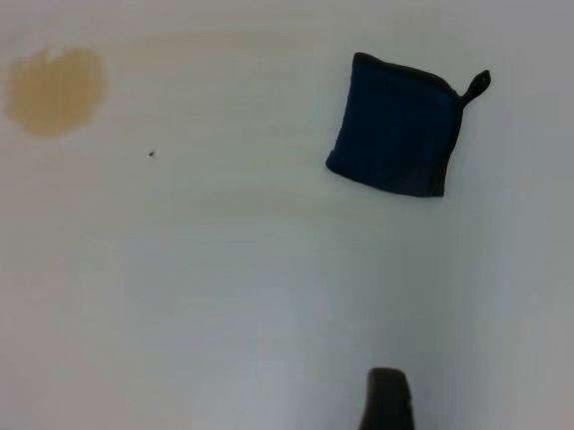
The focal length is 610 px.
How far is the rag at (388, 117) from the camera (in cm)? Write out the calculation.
Physical span: about 10.5 cm
Endpoints: (345, 106), (457, 136)
Span in pixels = sqrt((457 - 345)^2 + (136 - 106)^2) = 116 px
Depth = focal length * physical span / span in pixels = 610 * 10.5 / 116 = 55.2 cm
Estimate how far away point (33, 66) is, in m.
0.560
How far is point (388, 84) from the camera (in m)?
0.560
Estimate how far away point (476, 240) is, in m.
0.528
